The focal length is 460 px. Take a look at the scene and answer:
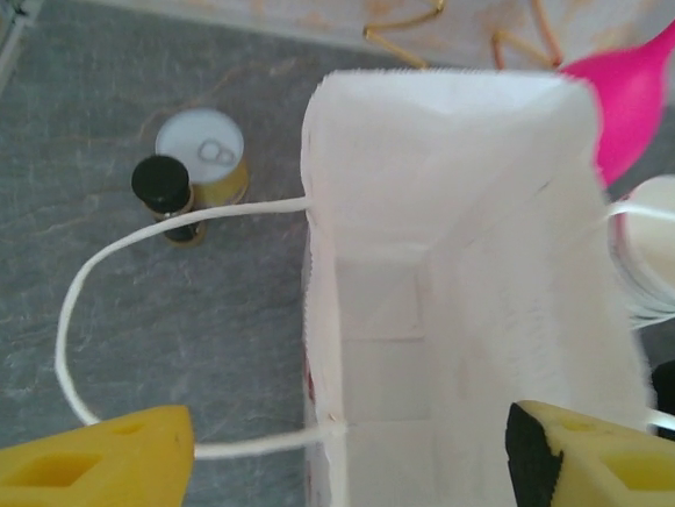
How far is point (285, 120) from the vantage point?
49.2cm

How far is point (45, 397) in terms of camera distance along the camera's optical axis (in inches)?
14.75

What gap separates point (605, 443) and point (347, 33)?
1.861 feet

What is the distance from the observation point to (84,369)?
0.39m

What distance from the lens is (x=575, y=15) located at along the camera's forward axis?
20.14 inches

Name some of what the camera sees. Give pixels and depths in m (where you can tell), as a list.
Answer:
- small dark-capped bottle [163, 186]: 0.338 m
- string handle [62, 330]
- pull-tab can [203, 150]: 0.400 m

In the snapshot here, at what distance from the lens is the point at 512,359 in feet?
0.85

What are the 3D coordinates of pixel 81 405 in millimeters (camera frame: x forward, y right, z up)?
(372, -209, -124)

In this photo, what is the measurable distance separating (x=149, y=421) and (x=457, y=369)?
0.30 m

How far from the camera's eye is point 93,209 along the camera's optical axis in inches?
17.08

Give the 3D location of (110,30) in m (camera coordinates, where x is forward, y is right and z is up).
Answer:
(0.508, -0.252, 0.248)

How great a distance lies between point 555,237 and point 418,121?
0.09 meters

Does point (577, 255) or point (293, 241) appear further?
point (293, 241)

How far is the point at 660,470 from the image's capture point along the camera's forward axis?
6.8 cm

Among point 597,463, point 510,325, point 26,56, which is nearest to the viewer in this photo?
point 597,463

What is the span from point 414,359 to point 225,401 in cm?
17.0

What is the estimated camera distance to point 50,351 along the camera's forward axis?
387mm

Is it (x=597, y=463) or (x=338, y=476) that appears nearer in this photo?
(x=597, y=463)
